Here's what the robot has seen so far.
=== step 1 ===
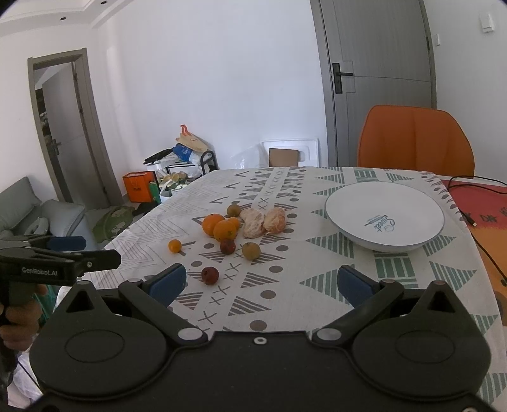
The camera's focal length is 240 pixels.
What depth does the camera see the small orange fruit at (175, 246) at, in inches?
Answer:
15.0 in.
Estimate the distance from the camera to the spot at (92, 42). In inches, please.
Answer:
65.7 in.
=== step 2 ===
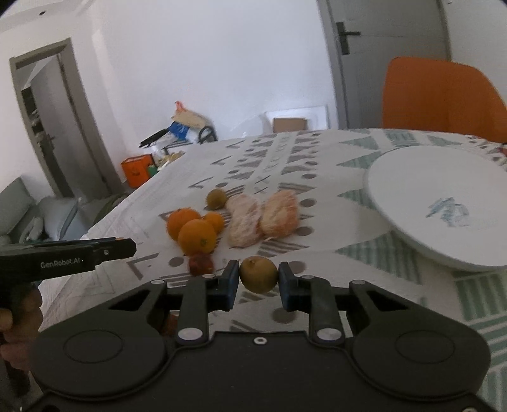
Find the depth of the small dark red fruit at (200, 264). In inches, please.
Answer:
8.0 in.
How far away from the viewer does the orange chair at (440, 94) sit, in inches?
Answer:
19.5 in.
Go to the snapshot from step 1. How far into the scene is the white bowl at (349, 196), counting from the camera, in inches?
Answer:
16.3 in.
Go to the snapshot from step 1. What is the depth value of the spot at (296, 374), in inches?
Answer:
1.7 in.
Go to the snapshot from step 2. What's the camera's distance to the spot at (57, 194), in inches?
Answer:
67.1 in.
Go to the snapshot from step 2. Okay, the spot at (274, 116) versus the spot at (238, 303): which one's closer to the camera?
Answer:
The spot at (238, 303).
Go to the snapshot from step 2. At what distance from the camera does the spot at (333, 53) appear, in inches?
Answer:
48.6 in.
